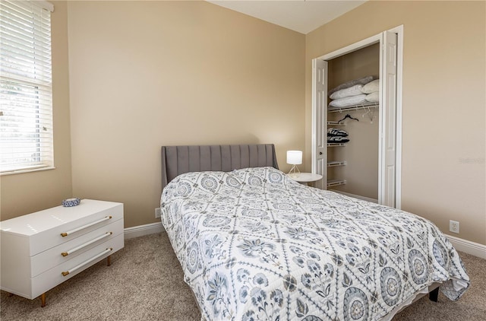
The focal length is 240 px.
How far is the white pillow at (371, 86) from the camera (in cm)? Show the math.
Edge pixels: (361, 89), (379, 84)
Actual span ~ 26.5 cm
Span in pixels = sqrt((379 - 361)**2 + (89 - 84)**2) = 19 px
Depth = focal length * actual span / span in pixels = 240 * 26.5 / 19 = 334.7 cm
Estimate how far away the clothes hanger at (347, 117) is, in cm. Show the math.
Edge pixels: (337, 121), (358, 119)
Actual span ~ 37.5 cm
Span in pixels = sqrt((358 - 337)**2 + (121 - 119)**2) = 21 px
Depth = focal length * actual span / span in pixels = 240 * 37.5 / 21 = 428.6 cm
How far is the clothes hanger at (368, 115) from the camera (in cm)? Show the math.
Edge pixels: (370, 107), (370, 123)
Actual span ~ 26.2 cm
Span in pixels = 123 - 107 = 16 px
Depth = focal length * actual span / span in pixels = 240 * 26.2 / 16 = 393.0 cm
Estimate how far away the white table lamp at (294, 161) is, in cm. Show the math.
Edge pixels: (294, 150), (294, 173)
Actual span ~ 35.3 cm
Span in pixels = 173 - 150 = 23 px
Depth = focal length * actual span / span in pixels = 240 * 35.3 / 23 = 368.3 cm
